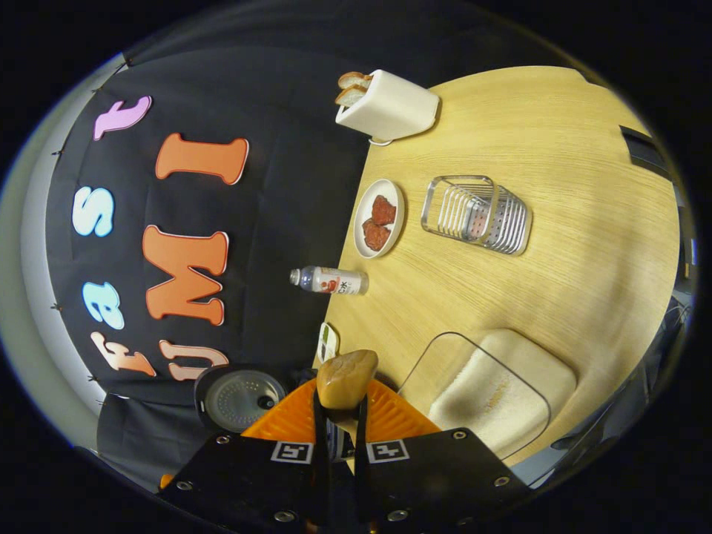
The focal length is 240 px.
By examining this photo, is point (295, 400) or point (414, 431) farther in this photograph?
point (295, 400)

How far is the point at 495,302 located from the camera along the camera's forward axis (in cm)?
25.6

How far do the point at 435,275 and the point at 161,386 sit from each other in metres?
1.314

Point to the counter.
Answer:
(587,245)

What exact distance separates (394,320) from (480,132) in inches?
16.55

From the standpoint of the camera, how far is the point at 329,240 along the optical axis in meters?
0.766

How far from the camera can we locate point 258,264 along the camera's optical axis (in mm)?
704

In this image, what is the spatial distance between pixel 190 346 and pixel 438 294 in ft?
2.923

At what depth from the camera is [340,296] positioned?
752 mm

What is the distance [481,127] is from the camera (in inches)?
10.59

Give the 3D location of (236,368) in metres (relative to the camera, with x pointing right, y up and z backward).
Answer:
(-0.246, -0.243, -0.411)

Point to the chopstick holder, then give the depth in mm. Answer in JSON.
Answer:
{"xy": [478, 215], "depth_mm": 261}

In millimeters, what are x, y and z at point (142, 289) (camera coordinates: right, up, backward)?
(-715, -83, -560)

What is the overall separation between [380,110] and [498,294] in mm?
376

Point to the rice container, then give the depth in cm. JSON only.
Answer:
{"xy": [502, 393], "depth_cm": 19.0}

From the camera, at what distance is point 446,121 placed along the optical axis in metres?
0.338

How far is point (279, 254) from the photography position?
0.719 meters

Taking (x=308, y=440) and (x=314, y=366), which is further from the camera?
(x=314, y=366)

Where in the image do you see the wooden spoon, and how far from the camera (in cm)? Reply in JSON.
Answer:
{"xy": [346, 380], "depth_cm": 10.1}

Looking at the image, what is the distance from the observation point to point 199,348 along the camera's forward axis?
0.726m

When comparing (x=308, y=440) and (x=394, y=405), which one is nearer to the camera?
(x=308, y=440)
